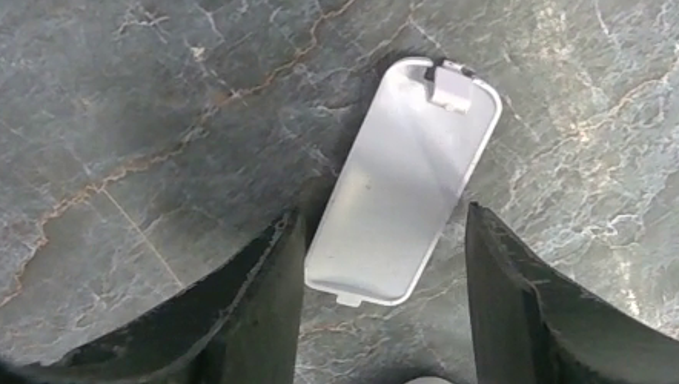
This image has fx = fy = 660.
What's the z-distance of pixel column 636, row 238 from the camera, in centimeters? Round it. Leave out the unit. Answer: 16
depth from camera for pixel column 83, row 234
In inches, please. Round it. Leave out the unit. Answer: 6
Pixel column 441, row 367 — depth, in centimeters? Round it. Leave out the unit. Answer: 18
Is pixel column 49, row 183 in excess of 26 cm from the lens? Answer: no
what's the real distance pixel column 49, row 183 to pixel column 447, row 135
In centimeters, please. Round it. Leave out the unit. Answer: 8
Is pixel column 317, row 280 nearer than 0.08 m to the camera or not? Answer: no
